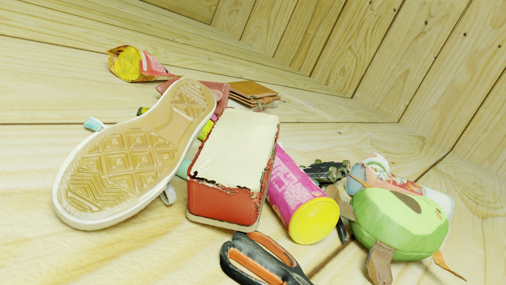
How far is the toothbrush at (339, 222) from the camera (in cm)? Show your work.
Edge pixels: (324, 185), (345, 242)
Real size across the line of sight ≈ 9.9 cm
Apparent size = √((345 − 324)² + (242 − 185)²) = 61 px
Focal length ≈ 360 px
Depth = focal length × real size ÷ apparent size = 360 × 9.9 ÷ 61 = 58.4 cm
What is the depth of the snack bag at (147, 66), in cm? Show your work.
Edge pixels: (115, 75), (178, 75)
Real size across the line of sight ≈ 14.9 cm
Apparent size = 178 − 115 = 63 px
Depth = focal length × real size ÷ apparent size = 360 × 14.9 ÷ 63 = 85.1 cm
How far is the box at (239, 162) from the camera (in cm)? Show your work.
Edge pixels: (243, 109), (217, 226)
Real size across the line of sight ≈ 14.6 cm
Apparent size = √((243 − 217)² + (226 − 109)²) = 120 px
Depth = focal length × real size ÷ apparent size = 360 × 14.6 ÷ 120 = 43.8 cm
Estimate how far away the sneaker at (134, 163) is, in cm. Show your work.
Edge pixels: (57, 215), (213, 97)
Real size across the line of sight ≈ 22.2 cm
Apparent size = √((213 − 57)² + (215 − 97)²) = 196 px
Depth = focal length × real size ÷ apparent size = 360 × 22.2 ÷ 196 = 40.8 cm
